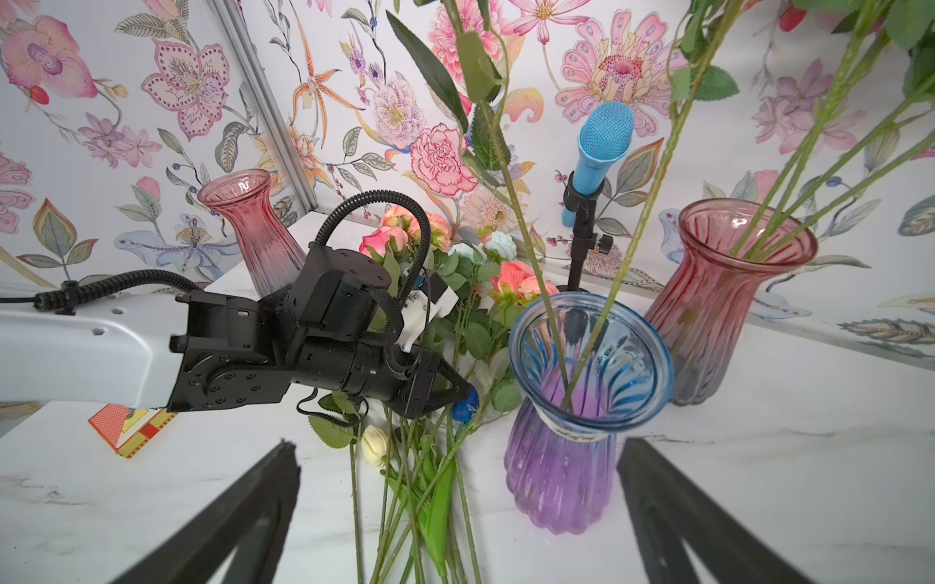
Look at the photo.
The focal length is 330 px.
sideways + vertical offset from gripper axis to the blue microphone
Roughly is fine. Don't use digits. right one hundred thirty-three millimetres, then up sixty-five millimetres
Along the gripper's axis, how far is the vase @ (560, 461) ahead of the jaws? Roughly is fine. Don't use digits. one hundred three millimetres
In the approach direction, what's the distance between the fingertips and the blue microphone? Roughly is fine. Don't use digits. two hundred sixty-one millimetres
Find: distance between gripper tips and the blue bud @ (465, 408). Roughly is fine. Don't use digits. three hundred eleven millimetres
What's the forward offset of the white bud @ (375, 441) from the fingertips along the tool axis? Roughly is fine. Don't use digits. one hundred ninety-seven millimetres
